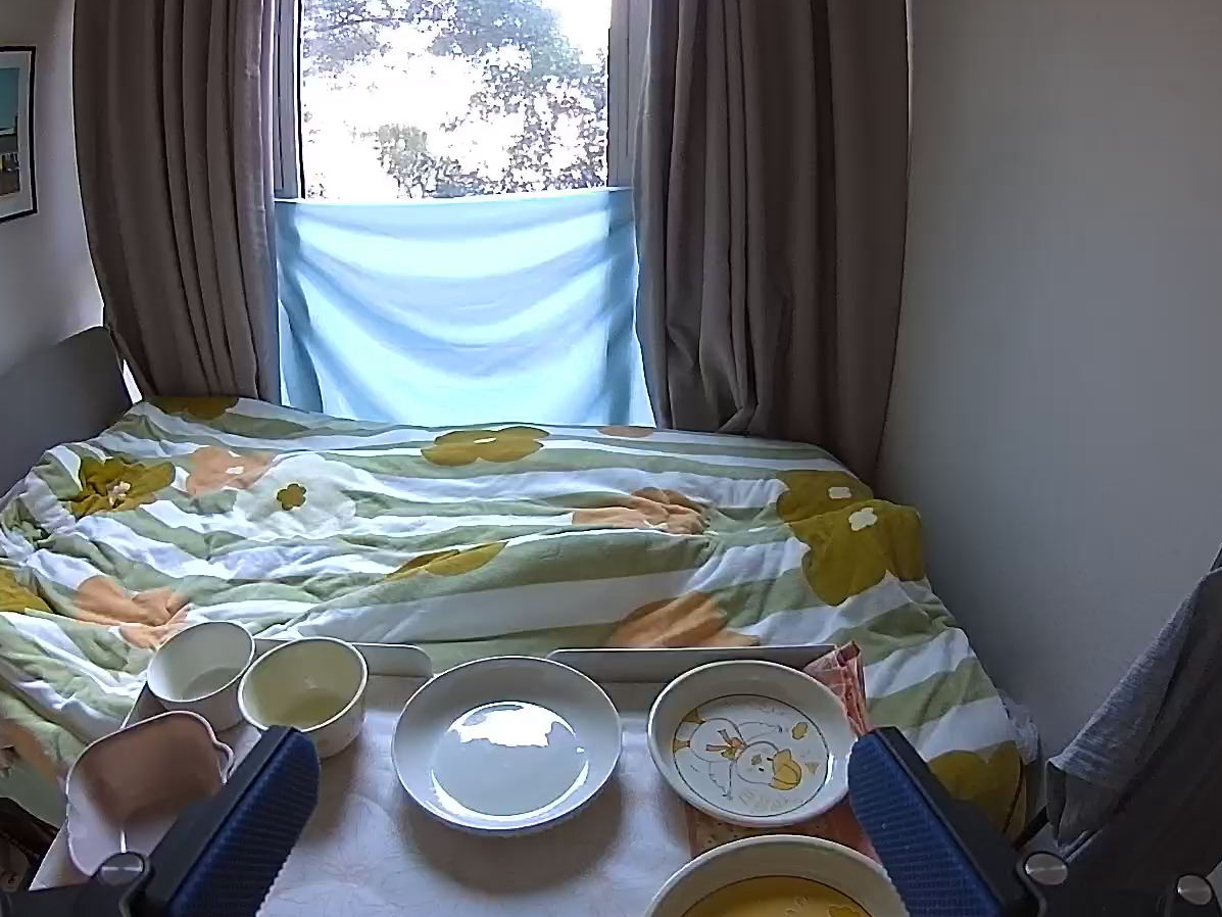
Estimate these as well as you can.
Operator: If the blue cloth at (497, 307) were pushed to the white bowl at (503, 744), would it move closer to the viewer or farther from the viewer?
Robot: Closer
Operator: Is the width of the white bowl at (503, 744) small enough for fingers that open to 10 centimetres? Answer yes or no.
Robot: No
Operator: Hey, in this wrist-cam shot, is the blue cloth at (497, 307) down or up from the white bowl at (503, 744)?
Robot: Up
